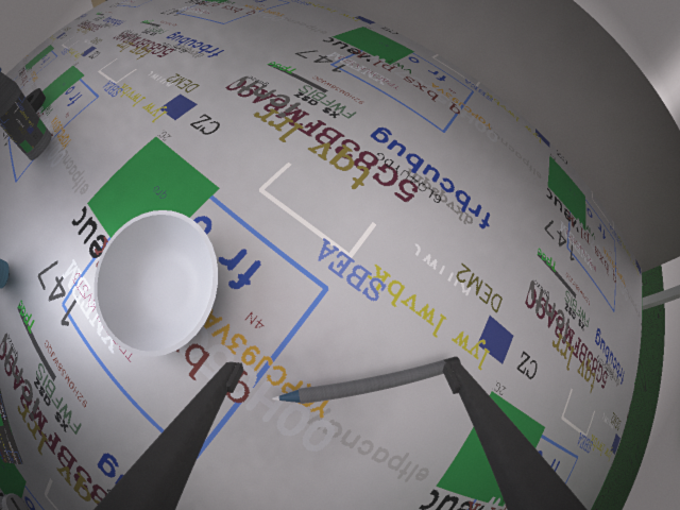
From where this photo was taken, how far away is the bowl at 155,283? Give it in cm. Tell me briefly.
14.8 cm, roughly.

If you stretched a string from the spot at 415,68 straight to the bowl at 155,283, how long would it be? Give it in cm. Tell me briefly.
Around 38.7 cm.

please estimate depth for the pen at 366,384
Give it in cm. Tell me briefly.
That's 15.0 cm.

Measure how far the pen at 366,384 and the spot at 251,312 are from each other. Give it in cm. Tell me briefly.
They're about 8.4 cm apart.

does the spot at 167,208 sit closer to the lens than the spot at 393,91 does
Yes

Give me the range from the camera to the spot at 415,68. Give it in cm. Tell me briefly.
Close to 29.8 cm.

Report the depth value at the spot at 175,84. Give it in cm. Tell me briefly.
21.3 cm from the camera.

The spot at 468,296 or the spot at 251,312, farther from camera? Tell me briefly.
The spot at 468,296 lies farther out.

